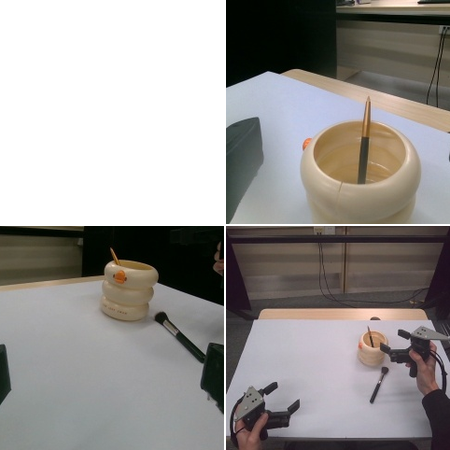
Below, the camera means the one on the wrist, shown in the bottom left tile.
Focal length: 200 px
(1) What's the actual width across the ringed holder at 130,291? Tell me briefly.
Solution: It measures about 0.098 metres.
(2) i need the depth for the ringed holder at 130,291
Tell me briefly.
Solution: 0.364 metres from the camera.
